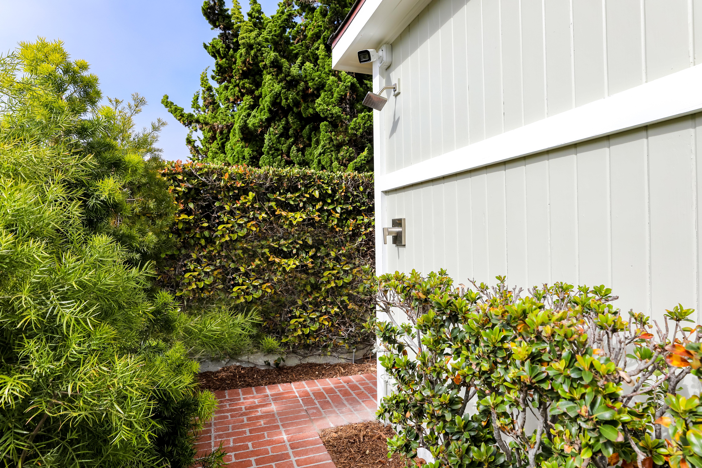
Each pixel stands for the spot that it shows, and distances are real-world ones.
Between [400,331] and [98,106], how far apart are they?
233 cm

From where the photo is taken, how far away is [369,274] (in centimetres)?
467

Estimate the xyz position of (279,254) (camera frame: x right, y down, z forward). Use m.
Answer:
(-0.87, 0.25, 4.61)

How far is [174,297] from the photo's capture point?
406 centimetres

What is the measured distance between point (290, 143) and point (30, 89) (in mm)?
6069

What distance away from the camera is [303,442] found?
302cm

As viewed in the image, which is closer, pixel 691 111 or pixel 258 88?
pixel 691 111

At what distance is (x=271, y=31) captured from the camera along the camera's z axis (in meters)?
7.96

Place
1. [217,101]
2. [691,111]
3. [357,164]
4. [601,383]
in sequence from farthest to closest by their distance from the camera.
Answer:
[217,101] → [357,164] → [691,111] → [601,383]

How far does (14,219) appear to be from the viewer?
1191mm

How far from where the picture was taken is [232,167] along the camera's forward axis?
452 centimetres

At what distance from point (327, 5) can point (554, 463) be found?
8.72 metres

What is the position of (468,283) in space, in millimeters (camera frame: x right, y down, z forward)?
(707, 299, 2287)

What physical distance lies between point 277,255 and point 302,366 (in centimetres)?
141

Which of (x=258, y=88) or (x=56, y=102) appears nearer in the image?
(x=56, y=102)

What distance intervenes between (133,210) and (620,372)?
3064 mm

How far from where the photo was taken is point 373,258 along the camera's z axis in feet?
16.1

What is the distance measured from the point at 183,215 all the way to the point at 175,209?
20 cm

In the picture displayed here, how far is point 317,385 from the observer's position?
421 centimetres

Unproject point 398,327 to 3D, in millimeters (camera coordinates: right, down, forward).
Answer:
(312, 613, 2480)

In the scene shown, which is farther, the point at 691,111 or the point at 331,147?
the point at 331,147

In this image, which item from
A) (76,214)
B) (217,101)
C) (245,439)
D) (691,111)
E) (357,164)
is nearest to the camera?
(691,111)

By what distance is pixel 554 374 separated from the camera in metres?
1.05
